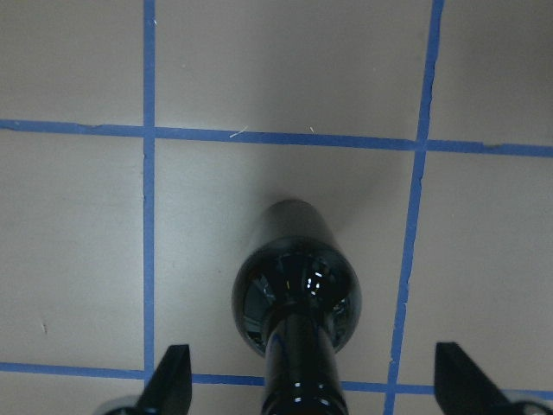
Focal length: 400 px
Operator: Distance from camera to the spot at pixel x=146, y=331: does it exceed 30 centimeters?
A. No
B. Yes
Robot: B. Yes
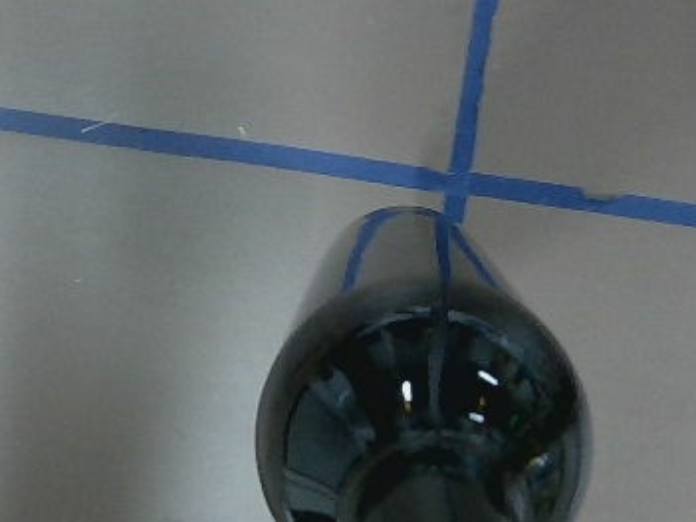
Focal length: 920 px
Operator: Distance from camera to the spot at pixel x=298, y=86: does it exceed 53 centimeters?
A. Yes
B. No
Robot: B. No
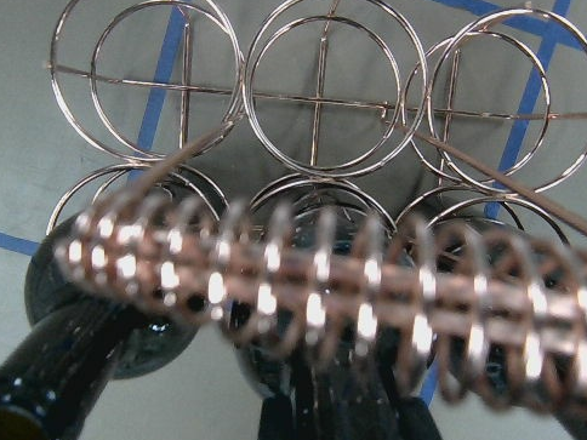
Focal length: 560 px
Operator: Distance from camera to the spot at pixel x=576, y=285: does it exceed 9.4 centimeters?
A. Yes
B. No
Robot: A. Yes
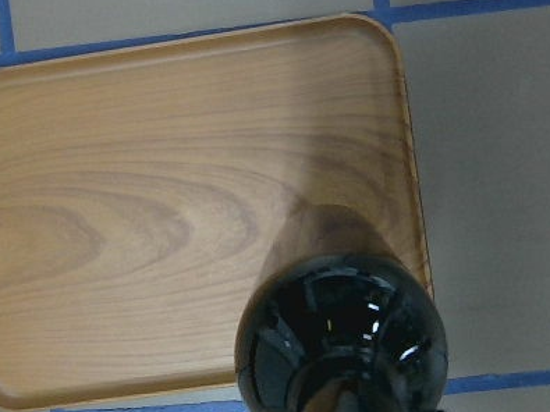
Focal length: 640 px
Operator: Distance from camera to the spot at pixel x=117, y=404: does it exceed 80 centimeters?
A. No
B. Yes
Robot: A. No
